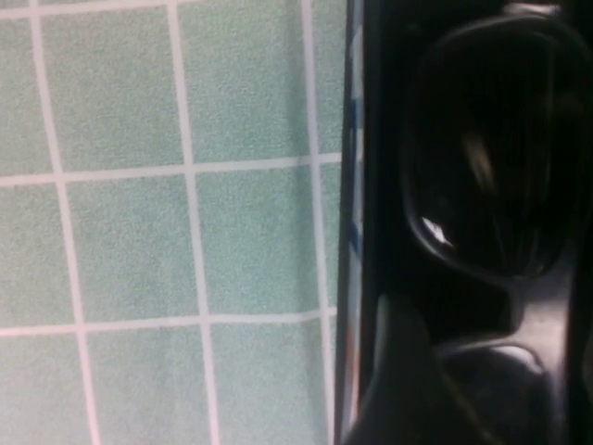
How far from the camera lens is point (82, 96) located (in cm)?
17.5

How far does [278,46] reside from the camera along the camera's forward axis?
0.562 ft

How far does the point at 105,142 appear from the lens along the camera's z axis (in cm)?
17.7

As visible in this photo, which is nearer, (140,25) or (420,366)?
(420,366)

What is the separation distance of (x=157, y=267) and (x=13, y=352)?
2.24 inches

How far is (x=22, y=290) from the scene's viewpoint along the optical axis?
186 millimetres

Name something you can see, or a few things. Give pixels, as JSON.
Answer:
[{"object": "glasses", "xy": [490, 158]}]

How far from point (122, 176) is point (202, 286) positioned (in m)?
0.043

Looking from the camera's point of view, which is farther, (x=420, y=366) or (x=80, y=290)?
(x=80, y=290)

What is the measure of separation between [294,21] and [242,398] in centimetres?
12.2

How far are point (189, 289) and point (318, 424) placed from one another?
0.207ft

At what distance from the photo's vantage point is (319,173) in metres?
0.178

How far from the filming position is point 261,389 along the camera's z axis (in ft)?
0.623

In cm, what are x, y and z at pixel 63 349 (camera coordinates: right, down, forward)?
(-7.7, 3.8, 18.9)

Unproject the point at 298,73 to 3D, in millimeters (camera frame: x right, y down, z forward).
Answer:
(1, -49, 173)

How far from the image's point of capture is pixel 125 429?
193mm

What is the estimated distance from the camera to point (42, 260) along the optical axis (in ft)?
0.604
